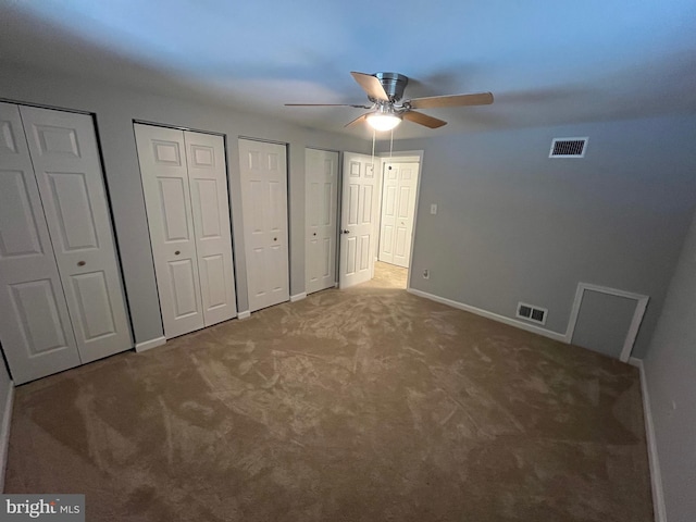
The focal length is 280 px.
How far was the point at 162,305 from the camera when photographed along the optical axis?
8.74ft

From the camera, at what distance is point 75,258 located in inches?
85.2

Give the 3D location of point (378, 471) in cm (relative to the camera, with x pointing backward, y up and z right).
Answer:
(-159, -118, 17)

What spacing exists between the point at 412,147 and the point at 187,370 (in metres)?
3.63

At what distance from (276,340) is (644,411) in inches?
118

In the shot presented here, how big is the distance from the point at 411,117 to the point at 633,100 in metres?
1.47

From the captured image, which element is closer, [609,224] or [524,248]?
[609,224]

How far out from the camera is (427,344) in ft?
9.42

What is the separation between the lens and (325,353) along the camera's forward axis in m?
2.64

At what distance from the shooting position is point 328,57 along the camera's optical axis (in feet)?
4.75

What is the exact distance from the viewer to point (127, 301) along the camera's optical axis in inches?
97.0

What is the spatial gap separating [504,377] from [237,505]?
2.13 metres

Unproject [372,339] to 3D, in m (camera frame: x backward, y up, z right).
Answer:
(-2.91, -0.81, 0.25)

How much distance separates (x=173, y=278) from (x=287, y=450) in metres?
1.90

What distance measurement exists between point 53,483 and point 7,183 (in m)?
1.84

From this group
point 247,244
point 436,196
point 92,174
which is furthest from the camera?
point 436,196

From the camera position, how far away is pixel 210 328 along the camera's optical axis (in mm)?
2996

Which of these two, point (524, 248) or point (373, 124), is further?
point (524, 248)

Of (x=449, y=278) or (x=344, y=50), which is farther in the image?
(x=449, y=278)

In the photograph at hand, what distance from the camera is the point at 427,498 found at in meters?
1.47

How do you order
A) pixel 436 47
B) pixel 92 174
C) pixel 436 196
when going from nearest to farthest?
pixel 436 47
pixel 92 174
pixel 436 196

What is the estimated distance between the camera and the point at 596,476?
5.25 feet

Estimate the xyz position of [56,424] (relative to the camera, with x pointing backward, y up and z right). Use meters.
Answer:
(-1.79, -1.03, -1.85)
